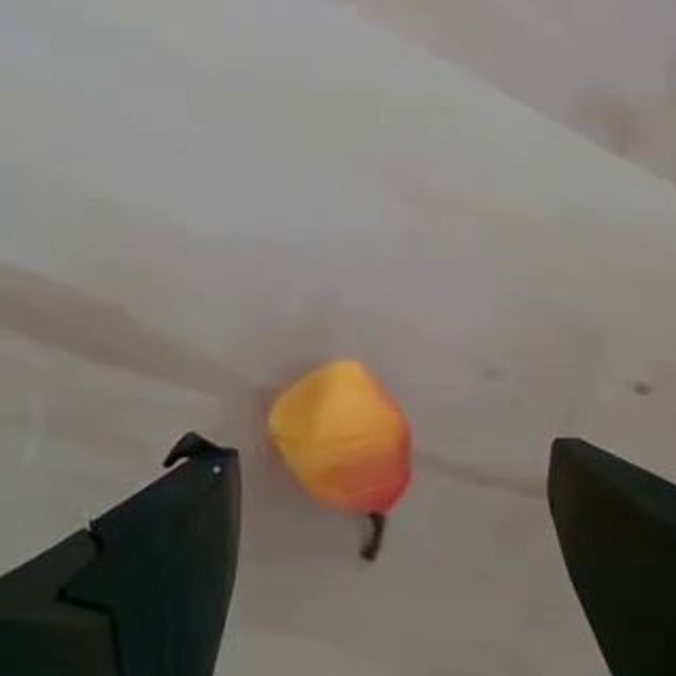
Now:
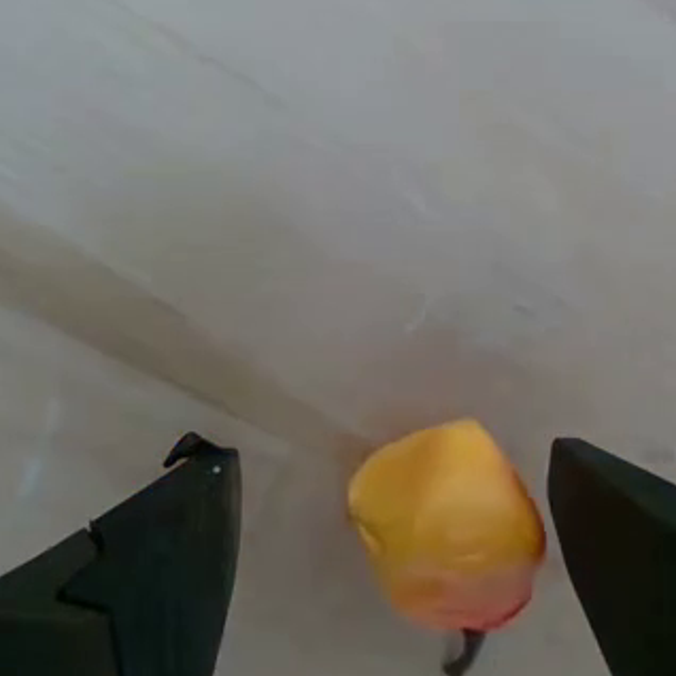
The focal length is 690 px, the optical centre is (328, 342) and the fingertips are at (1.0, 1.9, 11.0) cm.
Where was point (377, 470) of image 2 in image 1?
[286, 404]
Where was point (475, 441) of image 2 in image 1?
[355, 374]
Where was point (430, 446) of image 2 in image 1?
[323, 383]
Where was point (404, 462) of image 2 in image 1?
[306, 396]
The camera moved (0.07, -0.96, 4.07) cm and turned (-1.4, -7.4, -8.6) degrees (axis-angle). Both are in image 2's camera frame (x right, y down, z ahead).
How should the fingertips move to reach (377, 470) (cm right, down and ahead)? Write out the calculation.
Same point in image 1: (286, 404)
Lens distortion: small
Without the rotation = (286, 404) rotated by (1.4, 7.4, 8.6) degrees = (367, 387)
Disparity in y = 387 − 470 = -83 px
Pixels from centre = 387 − 342 = 45 px
Depth = (focal length × move down − pixels from centre × move ahead) ÷ disparity = (690 × (-0.96) − 45 × 4.07) ÷ (-83) = (-662.4 − 183.15) ÷ (-83) = -845.55 ÷ (-83) = 10.2 cm
Right of the camera = (x − centre x) × depth ÷ focal length = (377 − 328) × 10.2 ÷ 690 = 0.7 cm
Down from the camera = (y − centre y) × depth ÷ focal length = (470 − 342) × 10.2 ÷ 690 = 1.9 cm
From the fingertips = (right, down, depth) − fingertips = (0.7, 1.9, 10.2) − (1.0, 1.9, 11.0) = (-0.3, 0.0, -0.8) cm
Would closing now pinch that exact spot? yes
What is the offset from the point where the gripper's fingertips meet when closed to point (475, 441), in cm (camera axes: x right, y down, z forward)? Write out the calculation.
Same point in image 1: (355, 374)
Lens distortion: small
Without the rotation = (355, 374) rotated by (1.4, 7.4, 8.6) degrees = (441, 368)
Disparity in y = 368 − 441 = -73 px
Pixels from centre = 368 − 342 = 26 px
Depth = (focal length × move down − pixels from centre × move ahead) ÷ disparity = (690 × (-0.96) − 26 × 4.07) ÷ (-73) = (-662.4 − 105.82) ÷ (-73) = -768.22 ÷ (-73) = 10.5 cm
Right of the camera = (x − centre x) × depth ÷ focal length = (475 − 328) × 10.5 ÷ 690 = 2.2 cm
Down from the camera = (y − centre y) × depth ÷ focal length = (441 − 342) × 10.5 ÷ 690 = 1.5 cm
From the fingertips = (right, down, depth) − fingertips = (2.2, 1.5, 10.5) − (1.0, 1.9, 11.0) = (1.2, -0.4, -0.5) cm
Would closing now pinch that exact spot? yes
